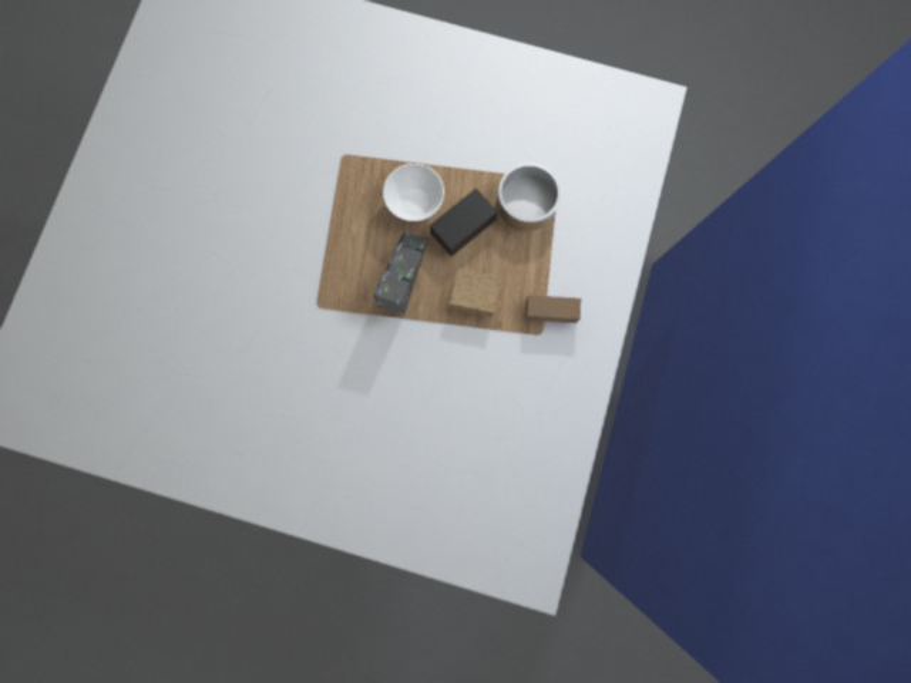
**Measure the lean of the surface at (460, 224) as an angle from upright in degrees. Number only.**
90

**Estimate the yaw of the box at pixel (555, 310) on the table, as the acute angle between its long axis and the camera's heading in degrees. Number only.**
90

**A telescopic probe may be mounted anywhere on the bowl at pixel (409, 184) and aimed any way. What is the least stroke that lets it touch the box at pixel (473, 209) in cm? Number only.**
1

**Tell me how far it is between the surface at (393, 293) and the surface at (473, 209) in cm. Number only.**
18

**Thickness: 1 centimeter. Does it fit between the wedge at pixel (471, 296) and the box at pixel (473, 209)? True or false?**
True

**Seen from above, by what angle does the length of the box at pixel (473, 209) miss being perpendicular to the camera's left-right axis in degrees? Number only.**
47

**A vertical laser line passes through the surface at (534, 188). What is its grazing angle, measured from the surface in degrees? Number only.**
89

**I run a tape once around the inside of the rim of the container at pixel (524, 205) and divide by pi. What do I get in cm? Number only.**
9

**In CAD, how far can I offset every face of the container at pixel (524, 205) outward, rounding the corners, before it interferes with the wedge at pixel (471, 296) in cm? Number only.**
8

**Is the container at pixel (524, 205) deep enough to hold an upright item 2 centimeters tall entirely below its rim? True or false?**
True

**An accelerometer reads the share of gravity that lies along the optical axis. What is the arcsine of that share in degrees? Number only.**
81

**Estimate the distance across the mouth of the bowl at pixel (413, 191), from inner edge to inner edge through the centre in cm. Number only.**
9

